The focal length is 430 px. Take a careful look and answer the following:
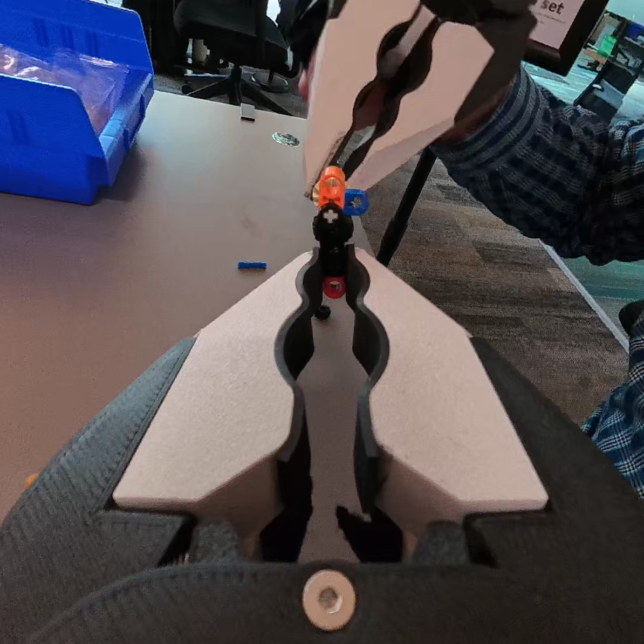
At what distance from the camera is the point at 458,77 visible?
0.168 metres

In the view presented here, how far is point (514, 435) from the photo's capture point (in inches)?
2.89

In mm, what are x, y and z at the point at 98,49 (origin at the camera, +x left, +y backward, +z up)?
(231, -441, 284)

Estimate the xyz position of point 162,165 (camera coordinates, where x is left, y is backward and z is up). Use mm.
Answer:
(162, -438, 162)

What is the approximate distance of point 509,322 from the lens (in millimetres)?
1641

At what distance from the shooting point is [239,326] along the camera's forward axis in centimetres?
9.9

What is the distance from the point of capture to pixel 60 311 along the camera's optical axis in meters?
0.292

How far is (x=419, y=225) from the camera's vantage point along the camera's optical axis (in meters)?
1.961

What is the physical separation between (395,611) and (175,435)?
43 mm

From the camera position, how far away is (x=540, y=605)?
50mm

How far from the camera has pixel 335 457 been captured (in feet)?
0.890

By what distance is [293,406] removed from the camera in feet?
0.260

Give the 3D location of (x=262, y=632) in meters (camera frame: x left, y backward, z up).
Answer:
(0.006, -0.049, -0.033)
